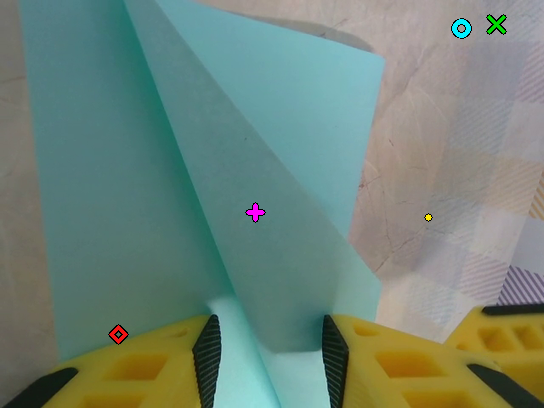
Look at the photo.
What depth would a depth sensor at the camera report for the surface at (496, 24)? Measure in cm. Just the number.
17.8
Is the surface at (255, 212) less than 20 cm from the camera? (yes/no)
Yes
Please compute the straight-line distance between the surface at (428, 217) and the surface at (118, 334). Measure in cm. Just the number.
17.3
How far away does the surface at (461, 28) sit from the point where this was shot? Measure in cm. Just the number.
15.0
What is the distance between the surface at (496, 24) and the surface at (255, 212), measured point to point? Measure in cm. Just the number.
18.9
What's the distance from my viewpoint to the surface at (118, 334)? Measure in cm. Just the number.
7.4
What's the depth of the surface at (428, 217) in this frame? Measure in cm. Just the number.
19.0
